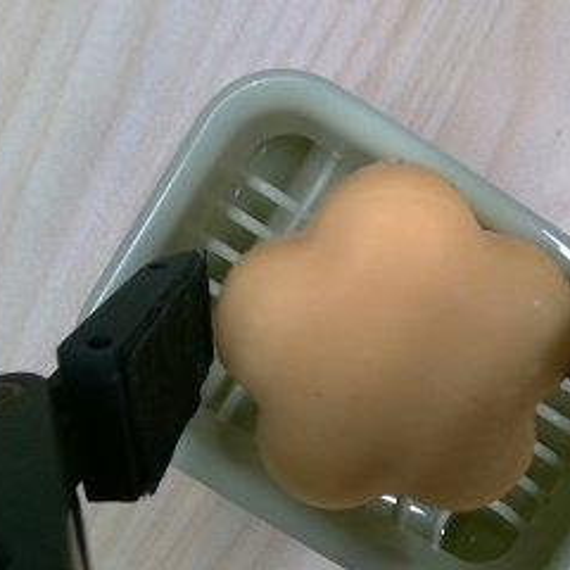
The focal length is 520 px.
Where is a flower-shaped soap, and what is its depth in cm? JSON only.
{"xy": [397, 314], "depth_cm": 7.0}
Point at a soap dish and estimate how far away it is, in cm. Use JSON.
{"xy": [286, 131], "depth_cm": 11.4}
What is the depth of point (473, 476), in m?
0.08
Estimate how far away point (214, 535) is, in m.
0.14
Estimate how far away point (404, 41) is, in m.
0.13
